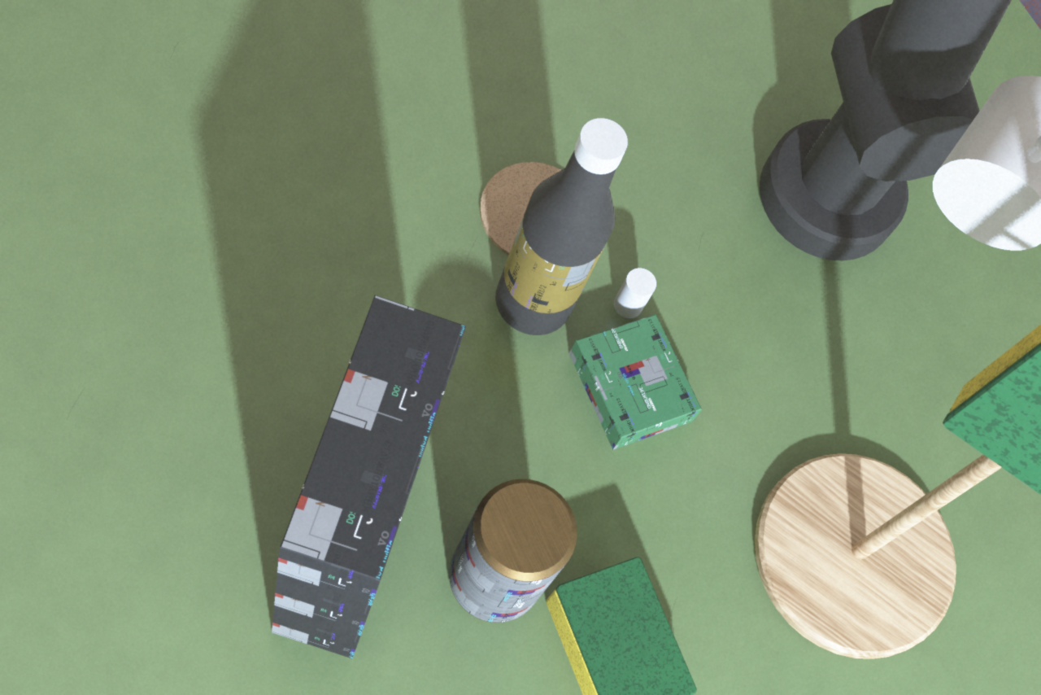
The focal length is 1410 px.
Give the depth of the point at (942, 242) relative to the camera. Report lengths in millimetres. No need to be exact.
1168 millimetres
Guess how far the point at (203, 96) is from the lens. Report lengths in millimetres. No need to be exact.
1097 millimetres
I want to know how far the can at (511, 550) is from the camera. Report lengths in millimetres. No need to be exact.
867 millimetres
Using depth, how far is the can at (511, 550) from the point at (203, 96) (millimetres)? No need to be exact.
463 millimetres
